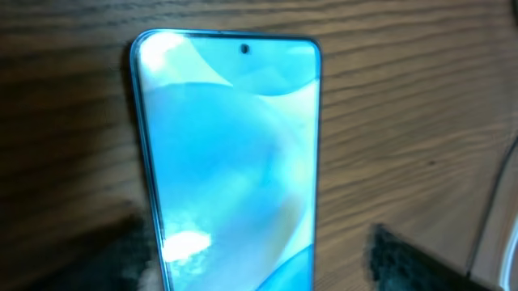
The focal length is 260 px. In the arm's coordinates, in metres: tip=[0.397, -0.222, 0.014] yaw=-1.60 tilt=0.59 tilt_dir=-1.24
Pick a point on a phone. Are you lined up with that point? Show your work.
Phone: at (227, 83)
Spot straight below the gripper: (237, 220)
Error right in the picture ~ -0.003 m
Error up in the picture ~ 0.055 m
Picture right, in the arm's axes = (cos(yaw), sin(yaw)) = (cos(-1.60), sin(-1.60)) = (-0.029, -1.000)
Picture up, in the arm's axes = (-sin(yaw), cos(yaw)) = (1.000, -0.029)
Move = error right * picture right + error up * picture up = -0.003 * (-0.029, -1.000) + 0.055 * (1.000, -0.029) = (0.055, 0.001) m
Goal = tip + move = (0.397, -0.222) + (0.055, 0.001) = (0.452, -0.221) m
Length of the move = sqrt(0.055**2 + 0.001**2) = 0.055 m
Lined up (within 0.02 m)? 0.055 >= 0.02, so no
